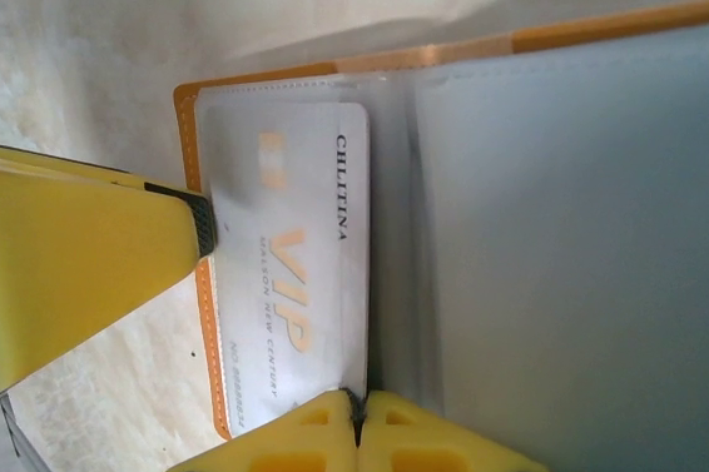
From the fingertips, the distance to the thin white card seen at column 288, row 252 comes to 35 mm.
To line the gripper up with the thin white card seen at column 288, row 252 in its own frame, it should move 14 mm to the left and 25 mm up.
